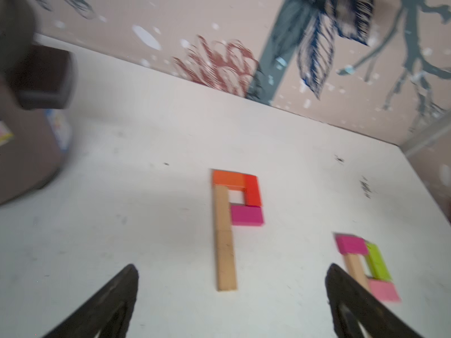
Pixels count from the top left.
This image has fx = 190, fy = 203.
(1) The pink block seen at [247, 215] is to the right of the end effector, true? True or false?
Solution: true
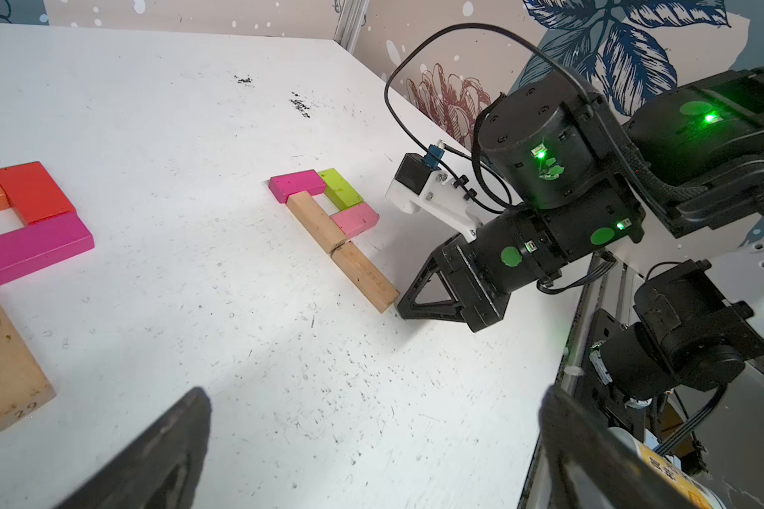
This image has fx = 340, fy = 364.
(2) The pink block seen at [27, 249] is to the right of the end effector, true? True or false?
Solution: false
